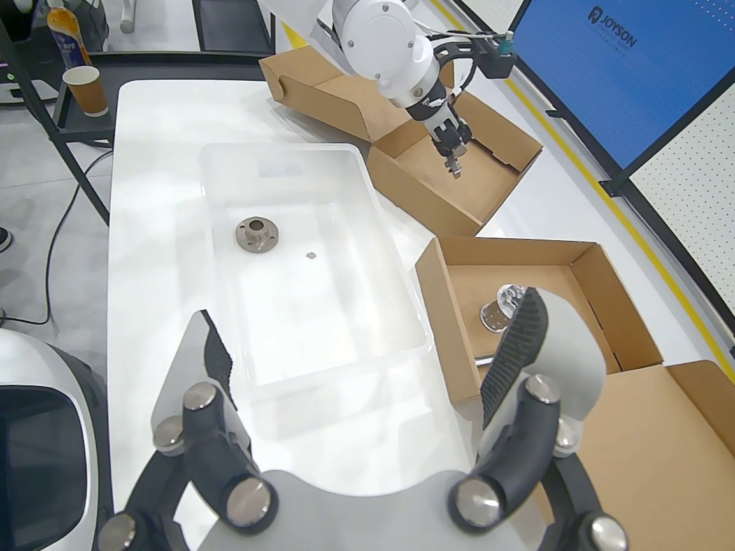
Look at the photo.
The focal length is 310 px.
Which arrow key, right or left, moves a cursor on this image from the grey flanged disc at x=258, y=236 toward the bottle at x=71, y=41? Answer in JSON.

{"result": "left"}

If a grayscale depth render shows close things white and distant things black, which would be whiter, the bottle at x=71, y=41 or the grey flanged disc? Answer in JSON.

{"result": "the grey flanged disc"}

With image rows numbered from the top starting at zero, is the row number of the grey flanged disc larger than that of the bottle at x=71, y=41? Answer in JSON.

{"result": "yes"}

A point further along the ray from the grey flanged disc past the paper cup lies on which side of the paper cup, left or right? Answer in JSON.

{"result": "left"}

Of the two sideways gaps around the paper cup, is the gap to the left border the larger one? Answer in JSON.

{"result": "no"}

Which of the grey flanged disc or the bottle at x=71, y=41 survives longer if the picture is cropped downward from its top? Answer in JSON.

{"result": "the grey flanged disc"}

